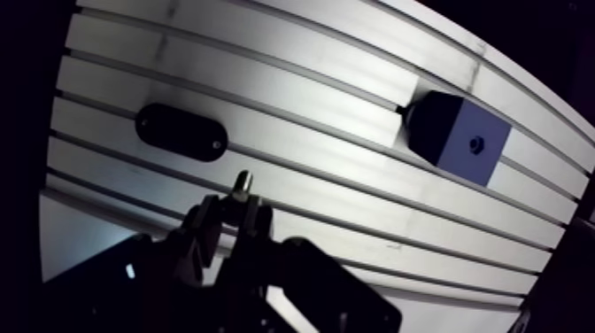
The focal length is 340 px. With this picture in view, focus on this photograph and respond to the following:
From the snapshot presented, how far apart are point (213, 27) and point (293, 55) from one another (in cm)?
8.8

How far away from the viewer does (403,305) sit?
446 mm

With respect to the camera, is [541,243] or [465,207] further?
[541,243]

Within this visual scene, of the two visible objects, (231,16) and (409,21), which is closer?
(231,16)

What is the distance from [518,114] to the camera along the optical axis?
1.230 ft

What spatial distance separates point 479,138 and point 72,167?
18.32 inches

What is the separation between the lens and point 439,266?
440 mm

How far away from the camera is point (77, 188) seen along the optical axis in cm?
35.9

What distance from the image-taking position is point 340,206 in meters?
0.395

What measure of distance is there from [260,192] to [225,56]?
0.154 m

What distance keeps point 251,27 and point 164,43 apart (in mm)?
93

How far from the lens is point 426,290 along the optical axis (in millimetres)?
455

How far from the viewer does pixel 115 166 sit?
35.5 centimetres

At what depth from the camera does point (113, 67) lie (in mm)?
321

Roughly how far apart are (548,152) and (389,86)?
284 mm

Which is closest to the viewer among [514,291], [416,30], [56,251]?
[416,30]

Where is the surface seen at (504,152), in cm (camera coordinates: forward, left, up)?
(39.1, -28.2, 3.1)

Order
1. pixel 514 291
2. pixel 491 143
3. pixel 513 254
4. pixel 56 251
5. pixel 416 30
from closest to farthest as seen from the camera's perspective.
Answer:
pixel 491 143 → pixel 416 30 → pixel 56 251 → pixel 513 254 → pixel 514 291

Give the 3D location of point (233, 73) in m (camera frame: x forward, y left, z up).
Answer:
(0.335, 0.062, 0.105)

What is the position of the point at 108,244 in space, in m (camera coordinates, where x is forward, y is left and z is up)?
(0.372, 0.231, -0.086)

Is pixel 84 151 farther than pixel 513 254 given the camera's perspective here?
No

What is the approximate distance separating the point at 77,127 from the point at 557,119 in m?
0.640

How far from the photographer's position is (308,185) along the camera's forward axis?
0.383m
